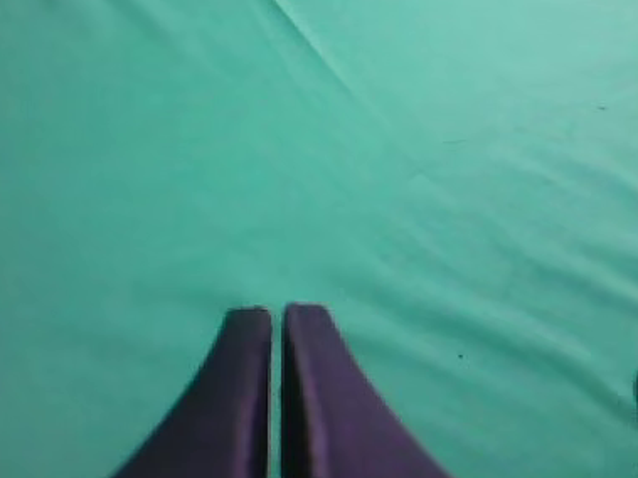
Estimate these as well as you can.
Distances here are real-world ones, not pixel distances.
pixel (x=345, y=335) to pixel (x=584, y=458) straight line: 4.6 in
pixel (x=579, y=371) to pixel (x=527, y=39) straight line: 9.9 in
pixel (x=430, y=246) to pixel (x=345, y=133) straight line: 3.6 in
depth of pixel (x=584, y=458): 15.4 in
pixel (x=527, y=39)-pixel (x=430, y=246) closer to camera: Pixel (x=430, y=246)
